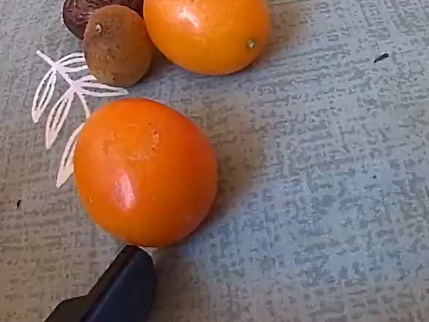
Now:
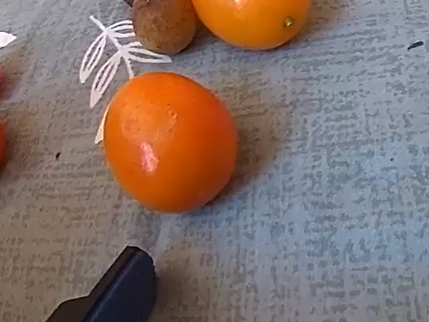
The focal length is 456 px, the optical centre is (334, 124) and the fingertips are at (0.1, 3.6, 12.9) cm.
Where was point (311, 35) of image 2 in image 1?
[273, 56]
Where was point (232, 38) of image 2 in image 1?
[192, 64]
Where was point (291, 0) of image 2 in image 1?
[252, 19]
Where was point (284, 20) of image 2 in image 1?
[246, 41]
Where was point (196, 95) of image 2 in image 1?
[170, 117]
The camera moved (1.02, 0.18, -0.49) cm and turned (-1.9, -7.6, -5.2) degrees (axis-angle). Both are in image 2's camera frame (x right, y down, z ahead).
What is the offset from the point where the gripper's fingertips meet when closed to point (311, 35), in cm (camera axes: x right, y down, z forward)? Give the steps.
Same point in image 1: (273, 56)
Lens distortion: small
Corrected for the turn = (273, 56) rotated by (1.9, 7.6, 5.2) degrees = (341, 39)
Shift in x = 341 - 311 = 30 px
Pixels from centre = 341 - 334 = 7 px
Depth = (focal length × move right - pixels from centre × move ahead) / shift = (456 × 1.02 - 7 × (-0.49)) / 30 = (465.12 - (-3.43)) / 30 = 468.55 / 30 = 15.6 cm
Right of the camera = (x - centre x) × depth / focal length = (311 - 334) × 15.6 / 456 = -0.8 cm
Down from the camera = (y - centre y) × depth / focal length = (35 - 124) × 15.6 / 456 = -3.0 cm
From the fingertips = (right, down, depth) - fingertips = (-0.8, -3.0, 15.6) - (0.1, 3.6, 12.9) = (-0.9, -6.6, 2.7) cm
Is that point where the fingertips would close? no
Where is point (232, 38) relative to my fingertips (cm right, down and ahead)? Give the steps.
Same point in image 1: (192, 64)
Lens distortion: small
Corrected for the turn = (192, 64) rotated by (1.9, 7.6, 5.2) degrees = (262, 41)
Shift in x = 262 - 232 = 30 px
Pixels from centre = 262 - 334 = -72 px
Depth = (focal length × move right - pixels from centre × move ahead) / shift = (456 × 1.02 - (-72) × (-0.49)) / 30 = (465.12 - 35.28) / 30 = 429.84 / 30 = 14.3 cm
Right of the camera = (x - centre x) × depth / focal length = (232 - 334) × 14.3 / 456 = -3.2 cm
Down from the camera = (y - centre y) × depth / focal length = (38 - 124) × 14.3 / 456 = -2.7 cm
From the fingertips = (right, down, depth) - fingertips = (-3.2, -2.7, 14.3) - (0.1, 3.6, 12.9) = (-3.3, -6.3, 1.4) cm
Is that point where the fingertips would close? no
